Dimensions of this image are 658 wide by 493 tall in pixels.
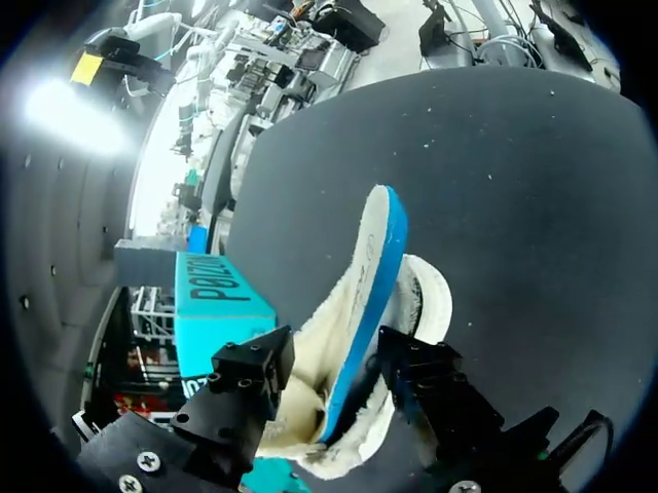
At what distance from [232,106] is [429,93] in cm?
494.3

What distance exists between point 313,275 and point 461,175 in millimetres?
194

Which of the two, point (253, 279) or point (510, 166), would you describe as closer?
point (510, 166)

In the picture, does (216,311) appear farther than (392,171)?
Yes

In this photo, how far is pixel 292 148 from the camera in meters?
0.352

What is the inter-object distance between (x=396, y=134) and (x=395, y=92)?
0.064 m

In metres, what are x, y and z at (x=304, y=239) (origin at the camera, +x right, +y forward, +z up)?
(-0.041, 0.282, 0.017)

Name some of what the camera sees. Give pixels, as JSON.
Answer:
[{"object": "insole", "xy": [360, 298]}]

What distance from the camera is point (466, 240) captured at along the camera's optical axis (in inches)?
5.28

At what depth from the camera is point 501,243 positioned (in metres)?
0.114

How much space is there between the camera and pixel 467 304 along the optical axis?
0.420 ft

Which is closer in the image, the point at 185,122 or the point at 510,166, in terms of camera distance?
the point at 510,166

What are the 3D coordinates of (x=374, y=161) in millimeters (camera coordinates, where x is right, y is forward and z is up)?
(40, 205, 93)

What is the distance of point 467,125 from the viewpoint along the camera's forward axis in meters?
0.132

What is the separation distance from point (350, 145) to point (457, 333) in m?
0.226

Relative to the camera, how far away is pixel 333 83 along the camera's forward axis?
1454 mm

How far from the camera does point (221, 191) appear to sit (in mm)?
1054

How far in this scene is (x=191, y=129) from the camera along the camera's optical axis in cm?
96.6
